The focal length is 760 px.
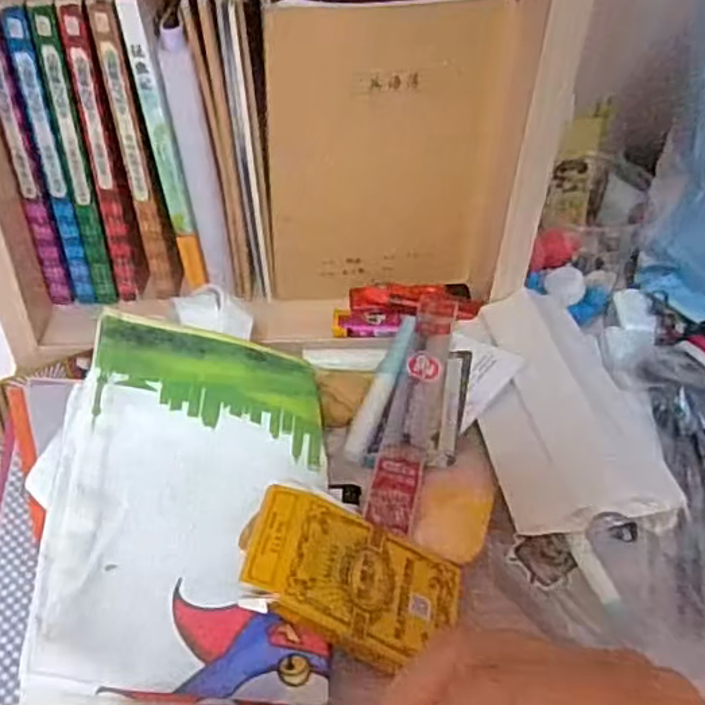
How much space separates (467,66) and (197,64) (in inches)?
6.09

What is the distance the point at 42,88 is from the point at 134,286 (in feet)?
0.50

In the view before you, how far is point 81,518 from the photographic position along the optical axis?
35.7 centimetres

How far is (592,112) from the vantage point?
58.2cm

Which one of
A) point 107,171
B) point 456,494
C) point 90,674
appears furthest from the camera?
point 107,171

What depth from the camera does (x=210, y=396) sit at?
1.322 ft

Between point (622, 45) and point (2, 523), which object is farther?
point (622, 45)

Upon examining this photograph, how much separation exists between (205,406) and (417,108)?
0.705 ft

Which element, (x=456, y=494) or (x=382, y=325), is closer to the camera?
(x=456, y=494)

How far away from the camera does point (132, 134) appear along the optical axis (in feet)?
1.44

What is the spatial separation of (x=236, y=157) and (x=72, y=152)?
9.9 cm

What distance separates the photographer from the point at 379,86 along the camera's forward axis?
437 mm

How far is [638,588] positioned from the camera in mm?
407

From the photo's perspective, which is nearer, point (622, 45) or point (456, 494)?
point (456, 494)

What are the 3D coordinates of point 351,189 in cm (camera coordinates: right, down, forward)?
(-0.1, -10.4, 48.3)

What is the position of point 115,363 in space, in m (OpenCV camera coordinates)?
(-0.124, 0.006, 0.389)

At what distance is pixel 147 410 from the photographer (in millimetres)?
393

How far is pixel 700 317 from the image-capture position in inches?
19.95

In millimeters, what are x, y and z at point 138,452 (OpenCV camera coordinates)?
(-110, 51, 384)

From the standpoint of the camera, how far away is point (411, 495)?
1.313ft

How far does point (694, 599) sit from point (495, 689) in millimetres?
250

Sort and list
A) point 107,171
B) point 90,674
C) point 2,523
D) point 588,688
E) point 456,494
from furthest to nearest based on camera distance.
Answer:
point 107,171, point 456,494, point 2,523, point 90,674, point 588,688
